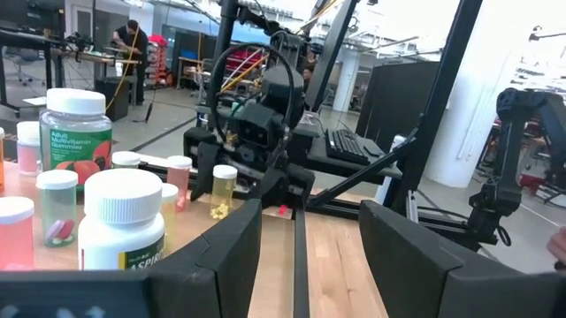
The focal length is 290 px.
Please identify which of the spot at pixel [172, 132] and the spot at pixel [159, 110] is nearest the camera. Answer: the spot at pixel [172, 132]
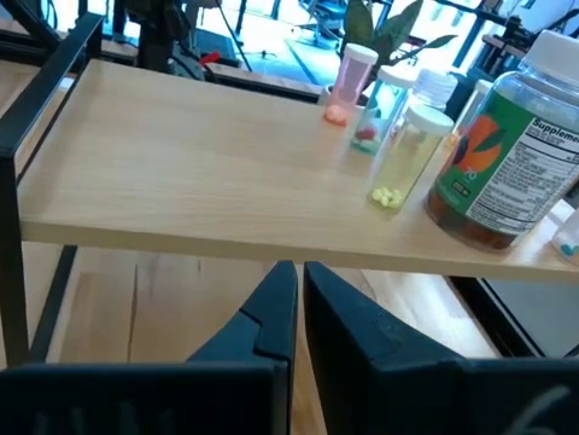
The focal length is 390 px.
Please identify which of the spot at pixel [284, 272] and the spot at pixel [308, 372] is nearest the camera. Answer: the spot at pixel [284, 272]
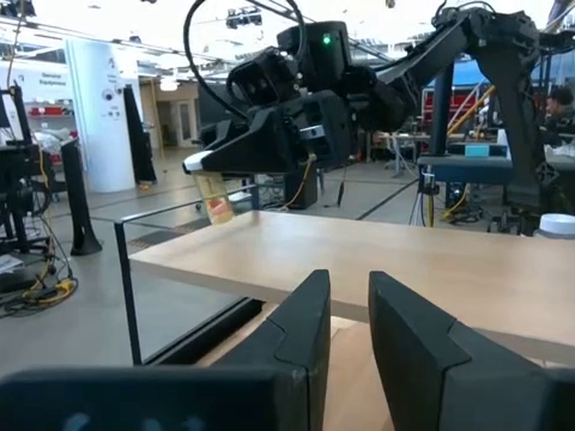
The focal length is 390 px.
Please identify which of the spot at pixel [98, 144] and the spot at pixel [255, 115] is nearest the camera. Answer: the spot at pixel [255, 115]
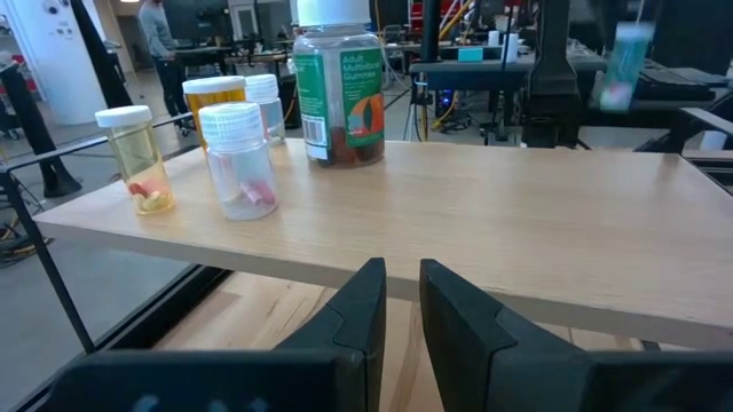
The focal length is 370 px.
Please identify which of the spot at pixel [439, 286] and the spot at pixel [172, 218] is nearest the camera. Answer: the spot at pixel [439, 286]
